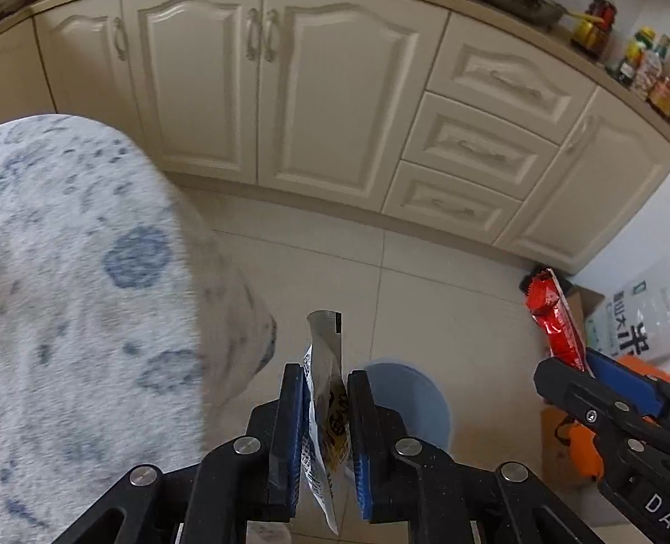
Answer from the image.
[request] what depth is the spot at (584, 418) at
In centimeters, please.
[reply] About 9.6 centimeters.
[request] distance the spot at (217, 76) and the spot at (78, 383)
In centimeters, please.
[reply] About 87.7 centimeters.
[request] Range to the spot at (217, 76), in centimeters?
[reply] About 76.3 centimeters.
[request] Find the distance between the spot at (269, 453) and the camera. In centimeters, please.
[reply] About 7.2 centimeters.
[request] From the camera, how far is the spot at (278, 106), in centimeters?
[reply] About 82.9 centimeters.
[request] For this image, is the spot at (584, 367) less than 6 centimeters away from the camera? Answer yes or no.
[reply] No.
